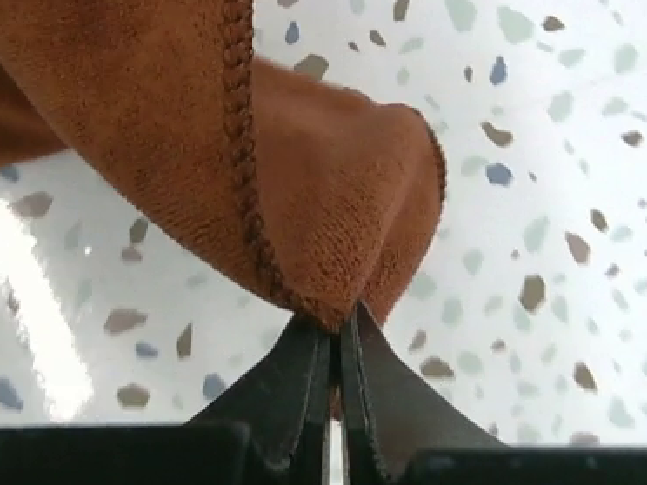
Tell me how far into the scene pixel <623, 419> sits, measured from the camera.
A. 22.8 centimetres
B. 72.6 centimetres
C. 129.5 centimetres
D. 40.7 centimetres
D. 40.7 centimetres
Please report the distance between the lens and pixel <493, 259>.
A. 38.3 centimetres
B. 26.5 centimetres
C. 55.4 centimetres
A. 38.3 centimetres
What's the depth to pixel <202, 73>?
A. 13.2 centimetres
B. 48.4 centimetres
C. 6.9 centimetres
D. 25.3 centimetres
A. 13.2 centimetres
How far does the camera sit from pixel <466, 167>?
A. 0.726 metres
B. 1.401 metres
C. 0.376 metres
C. 0.376 metres
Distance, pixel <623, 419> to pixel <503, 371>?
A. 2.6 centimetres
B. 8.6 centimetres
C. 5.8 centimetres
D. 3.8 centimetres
B. 8.6 centimetres
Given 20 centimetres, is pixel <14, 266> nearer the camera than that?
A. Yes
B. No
B. No
